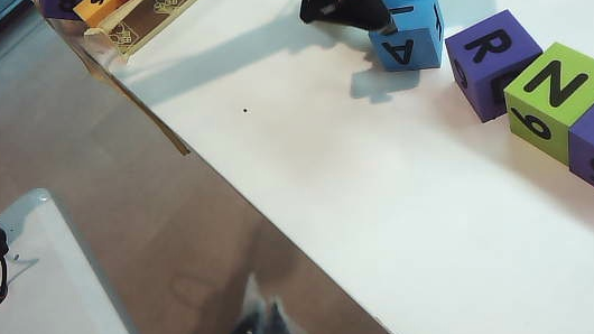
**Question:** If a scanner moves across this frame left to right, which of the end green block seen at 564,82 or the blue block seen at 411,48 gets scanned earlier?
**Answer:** the blue block

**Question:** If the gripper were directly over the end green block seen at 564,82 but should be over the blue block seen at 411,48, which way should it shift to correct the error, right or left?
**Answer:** left

